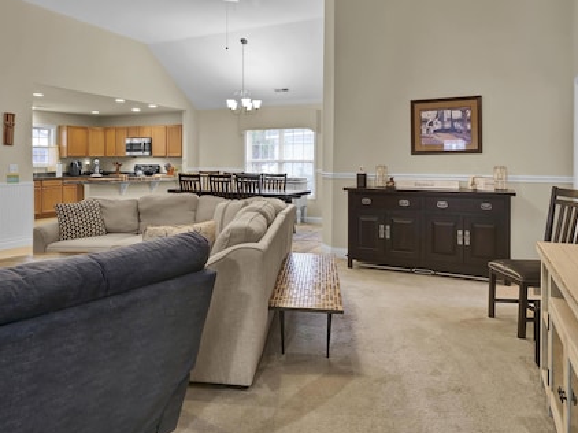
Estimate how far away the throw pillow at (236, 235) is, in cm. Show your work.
Edges: (215, 241), (268, 225)
Physical span ≈ 31.0 cm
Span in the image = √((268 − 215)² + (241 − 225)²) = 55 px
Focal length ≈ 430 px
Depth = focal length × physical span ÷ span in the image = 430 × 31.0 ÷ 55 = 242.4 cm
